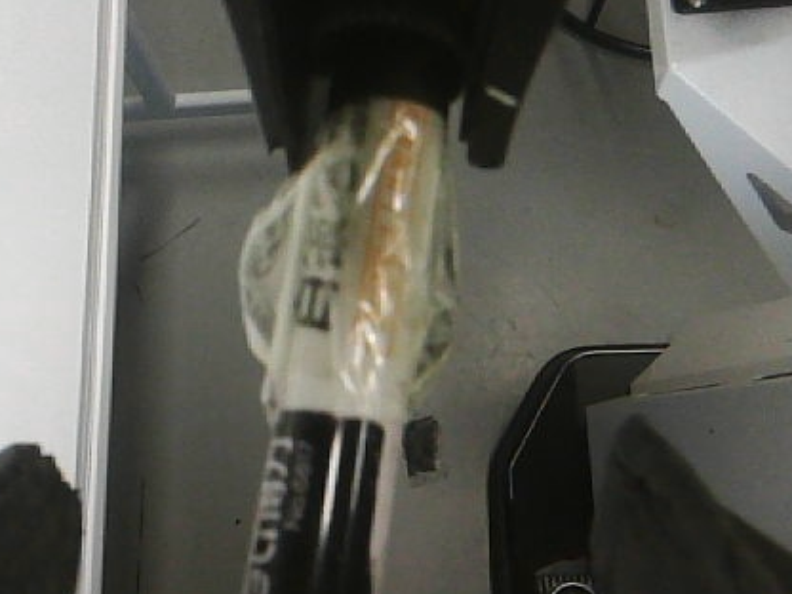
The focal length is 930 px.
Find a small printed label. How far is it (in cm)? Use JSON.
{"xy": [307, 589], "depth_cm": 9.8}
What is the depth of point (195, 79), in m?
1.25
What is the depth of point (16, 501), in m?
0.10
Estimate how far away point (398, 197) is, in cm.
10.7
